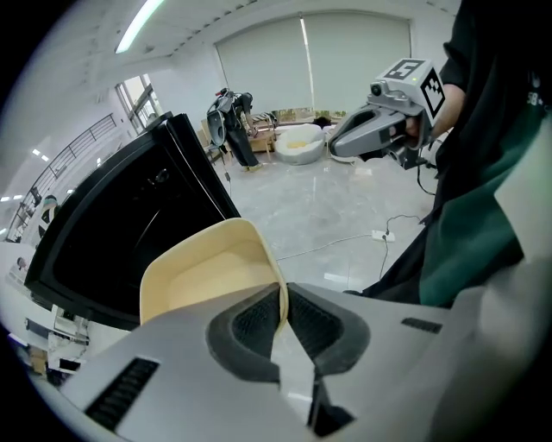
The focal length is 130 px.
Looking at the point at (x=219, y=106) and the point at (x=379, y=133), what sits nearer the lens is the point at (x=379, y=133).
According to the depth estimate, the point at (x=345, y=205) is 1.3 m from the camera.
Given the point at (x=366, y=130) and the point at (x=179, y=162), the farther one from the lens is the point at (x=179, y=162).
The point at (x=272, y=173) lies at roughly 2.0 m from the camera.
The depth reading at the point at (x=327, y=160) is 2.0 m.
